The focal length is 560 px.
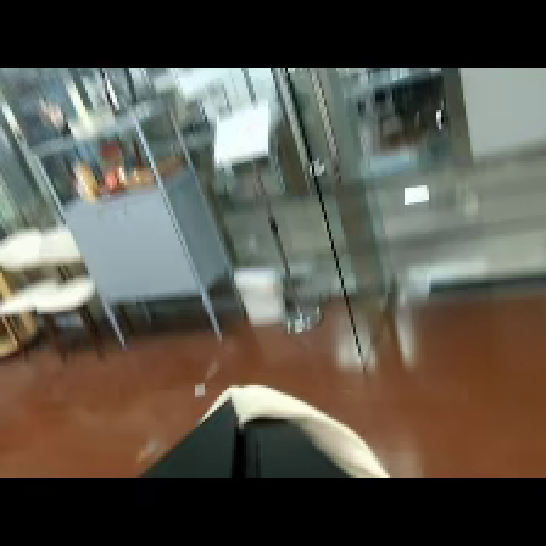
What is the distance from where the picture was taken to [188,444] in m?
0.151

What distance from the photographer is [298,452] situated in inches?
5.71

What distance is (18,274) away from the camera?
2814 mm

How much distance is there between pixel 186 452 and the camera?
14.2cm
